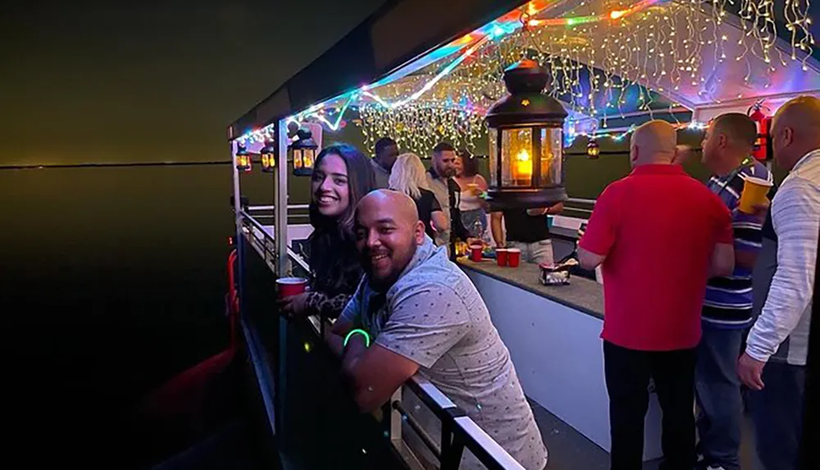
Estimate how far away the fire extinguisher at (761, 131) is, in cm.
410.5
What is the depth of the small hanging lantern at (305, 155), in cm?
515.6
